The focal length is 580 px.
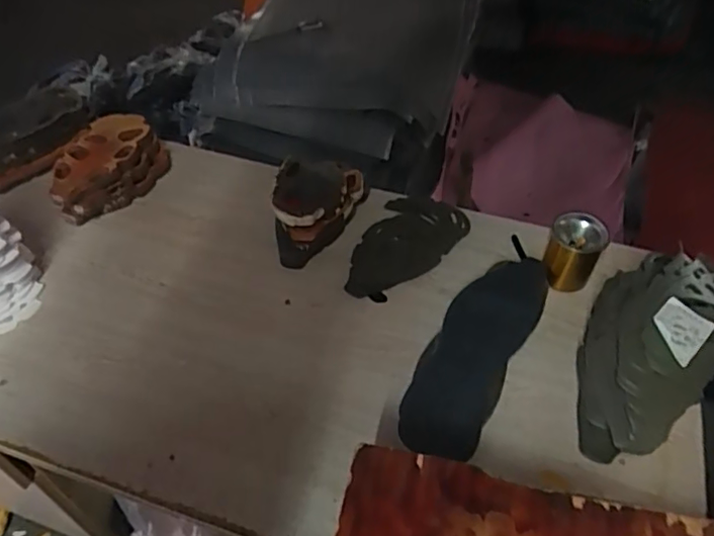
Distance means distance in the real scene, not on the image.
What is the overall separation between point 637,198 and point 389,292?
3.484 feet

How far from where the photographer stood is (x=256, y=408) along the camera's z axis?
2.329 ft

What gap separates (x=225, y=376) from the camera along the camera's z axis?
2.429ft

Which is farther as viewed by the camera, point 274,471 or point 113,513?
point 113,513

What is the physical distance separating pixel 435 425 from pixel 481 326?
0.14m

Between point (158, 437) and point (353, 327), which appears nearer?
point (158, 437)

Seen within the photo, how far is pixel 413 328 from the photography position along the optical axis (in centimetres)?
77.6

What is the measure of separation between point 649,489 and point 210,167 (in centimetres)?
80.4

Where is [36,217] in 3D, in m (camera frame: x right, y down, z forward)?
(-0.503, -0.079, 0.912)

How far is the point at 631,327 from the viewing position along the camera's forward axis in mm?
619

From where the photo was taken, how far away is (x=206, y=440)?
680mm

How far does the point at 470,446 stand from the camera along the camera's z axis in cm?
67.7

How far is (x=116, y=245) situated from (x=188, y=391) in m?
0.30

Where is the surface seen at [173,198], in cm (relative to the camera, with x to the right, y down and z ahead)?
(-30.7, -11.6, 97.2)

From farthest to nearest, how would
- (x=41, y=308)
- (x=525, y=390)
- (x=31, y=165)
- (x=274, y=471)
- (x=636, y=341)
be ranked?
(x=31, y=165)
(x=41, y=308)
(x=525, y=390)
(x=274, y=471)
(x=636, y=341)

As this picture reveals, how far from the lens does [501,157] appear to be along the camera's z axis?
5.741 ft

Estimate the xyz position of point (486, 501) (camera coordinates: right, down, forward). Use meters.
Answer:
(0.113, 0.203, 0.505)

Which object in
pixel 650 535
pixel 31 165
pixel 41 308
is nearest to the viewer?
pixel 650 535

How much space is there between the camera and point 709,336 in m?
0.59

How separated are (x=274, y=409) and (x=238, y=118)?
1086 mm

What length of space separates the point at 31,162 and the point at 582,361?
0.91 m

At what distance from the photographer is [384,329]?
780 mm
